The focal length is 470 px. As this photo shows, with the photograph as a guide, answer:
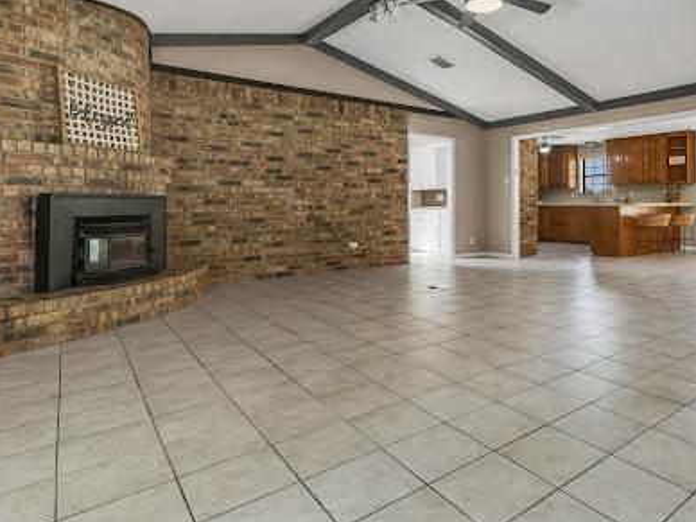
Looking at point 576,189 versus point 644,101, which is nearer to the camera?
point 644,101

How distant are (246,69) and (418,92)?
2746 mm

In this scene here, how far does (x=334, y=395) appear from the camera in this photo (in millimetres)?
2564

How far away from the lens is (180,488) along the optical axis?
6.16 ft

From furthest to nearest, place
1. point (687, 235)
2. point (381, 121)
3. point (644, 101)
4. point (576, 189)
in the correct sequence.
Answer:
point (576, 189) → point (687, 235) → point (381, 121) → point (644, 101)

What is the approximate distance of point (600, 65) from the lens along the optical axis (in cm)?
525

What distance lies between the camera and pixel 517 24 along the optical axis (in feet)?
15.9

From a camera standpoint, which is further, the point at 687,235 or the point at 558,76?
the point at 687,235

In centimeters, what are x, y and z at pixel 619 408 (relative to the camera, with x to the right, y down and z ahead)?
(133, 71, 217)

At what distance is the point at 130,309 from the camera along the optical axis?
4.23 meters

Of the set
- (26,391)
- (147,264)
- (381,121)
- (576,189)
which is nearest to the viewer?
(26,391)

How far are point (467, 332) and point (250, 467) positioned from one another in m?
2.04

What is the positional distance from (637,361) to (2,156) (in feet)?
15.3

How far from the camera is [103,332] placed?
4.03 metres

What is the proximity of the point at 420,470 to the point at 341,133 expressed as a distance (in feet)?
18.6

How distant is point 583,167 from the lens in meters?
10.7

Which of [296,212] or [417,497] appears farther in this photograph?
[296,212]

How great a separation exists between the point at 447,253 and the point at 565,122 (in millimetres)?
3033

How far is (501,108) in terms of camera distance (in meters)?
7.34

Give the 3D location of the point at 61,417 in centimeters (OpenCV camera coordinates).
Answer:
(-131, 71, 257)

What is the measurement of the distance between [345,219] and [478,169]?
304 centimetres

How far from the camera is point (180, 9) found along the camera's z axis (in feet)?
15.6

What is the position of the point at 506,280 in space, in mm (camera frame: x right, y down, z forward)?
(2036, 235, 5724)
